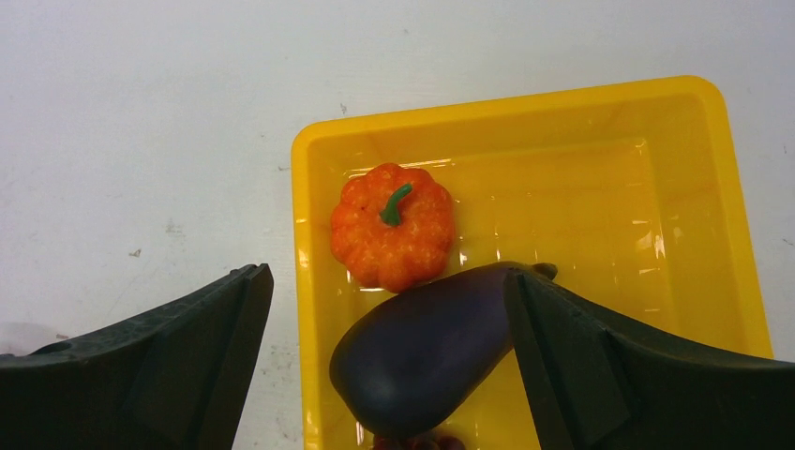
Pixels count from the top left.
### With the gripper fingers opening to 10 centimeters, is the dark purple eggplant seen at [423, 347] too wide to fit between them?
No.

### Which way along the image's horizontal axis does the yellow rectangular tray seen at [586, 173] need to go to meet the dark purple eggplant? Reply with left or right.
Left.

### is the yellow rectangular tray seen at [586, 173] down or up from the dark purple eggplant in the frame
Up.

